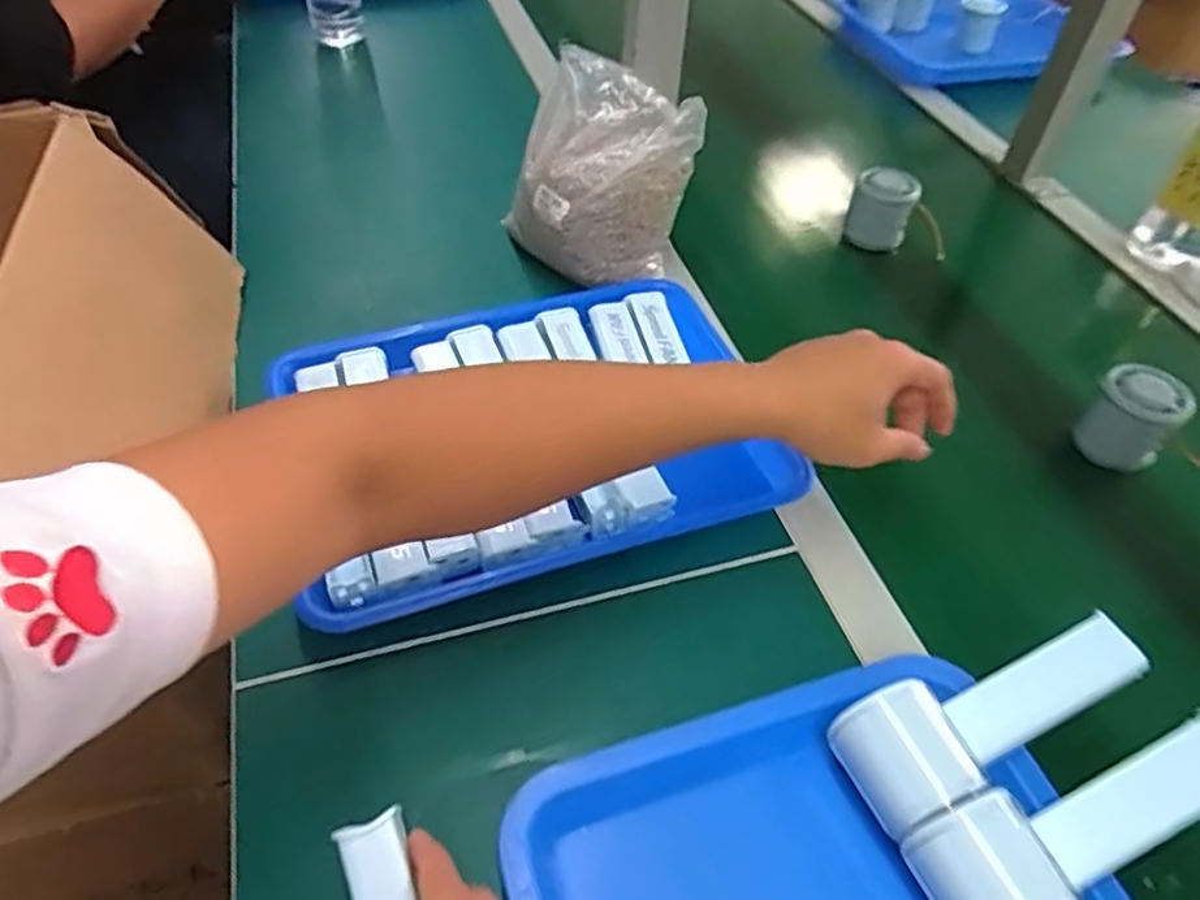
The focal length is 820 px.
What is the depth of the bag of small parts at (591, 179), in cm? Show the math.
Edge pixels: (631, 69), (565, 278)
Physical size ≈ 18.2 cm
Apparent size = √((631 - 565)² + (278 - 69)²) = 219 px
Depth = focal length × physical size / apparent size = 820 × 18.2 / 219 = 68.1 cm
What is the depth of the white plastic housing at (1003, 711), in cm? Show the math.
Edge pixels: (856, 788), (1114, 622)
Physical size ≈ 15.2 cm
Apparent size = √((1114 - 856)² + (788 - 622)²) = 307 px
Depth = focal length × physical size / apparent size = 820 × 15.2 / 307 = 40.6 cm
